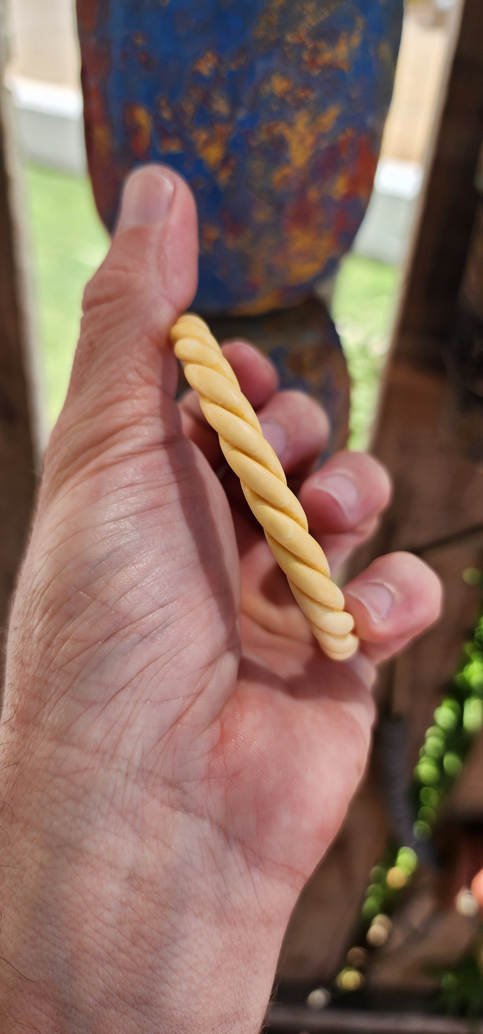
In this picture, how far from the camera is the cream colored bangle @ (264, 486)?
~16.5 centimeters
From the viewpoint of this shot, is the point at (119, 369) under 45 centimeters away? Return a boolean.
True
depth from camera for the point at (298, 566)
~16.9 centimeters
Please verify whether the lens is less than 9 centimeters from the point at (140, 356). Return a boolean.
False
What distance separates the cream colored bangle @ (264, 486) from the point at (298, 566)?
~1.8 centimeters
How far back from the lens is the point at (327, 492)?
~23.1 centimeters
